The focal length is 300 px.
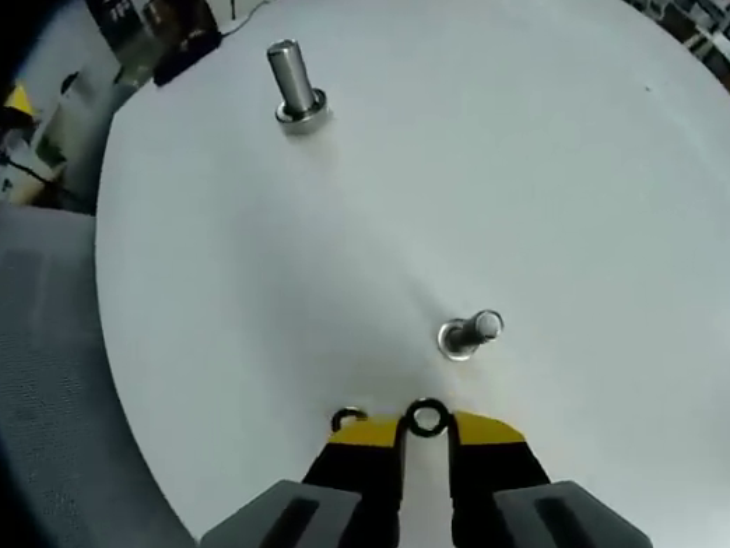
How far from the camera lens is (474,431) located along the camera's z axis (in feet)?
0.271

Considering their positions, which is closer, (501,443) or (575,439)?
(501,443)

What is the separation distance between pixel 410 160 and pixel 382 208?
3.7 centimetres

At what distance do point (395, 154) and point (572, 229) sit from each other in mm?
116

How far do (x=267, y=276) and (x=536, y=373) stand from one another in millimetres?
150

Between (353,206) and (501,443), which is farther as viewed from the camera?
(353,206)

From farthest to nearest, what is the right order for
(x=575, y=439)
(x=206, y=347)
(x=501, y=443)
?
(x=206, y=347)
(x=575, y=439)
(x=501, y=443)

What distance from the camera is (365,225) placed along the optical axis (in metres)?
0.158

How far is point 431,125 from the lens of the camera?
0.173m

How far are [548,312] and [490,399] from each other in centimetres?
5.4

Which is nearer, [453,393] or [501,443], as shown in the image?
[501,443]

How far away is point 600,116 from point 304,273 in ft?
0.846

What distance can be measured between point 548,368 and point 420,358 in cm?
6.6

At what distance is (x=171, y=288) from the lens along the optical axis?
0.553 ft

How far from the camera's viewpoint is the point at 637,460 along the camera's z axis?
0.091m

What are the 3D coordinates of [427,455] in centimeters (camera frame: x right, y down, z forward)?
(2.7, 8.6, 12.0)

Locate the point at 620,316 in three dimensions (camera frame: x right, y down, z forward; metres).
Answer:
(0.143, 0.023, 0.120)

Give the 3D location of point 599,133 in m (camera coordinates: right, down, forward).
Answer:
(0.174, -0.114, 0.156)

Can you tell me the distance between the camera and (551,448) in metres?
0.109

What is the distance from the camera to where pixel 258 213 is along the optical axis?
0.172m

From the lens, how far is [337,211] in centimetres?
16.3

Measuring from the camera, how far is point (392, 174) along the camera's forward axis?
0.165 metres

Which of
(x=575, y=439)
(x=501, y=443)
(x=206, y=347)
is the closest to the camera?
(x=501, y=443)
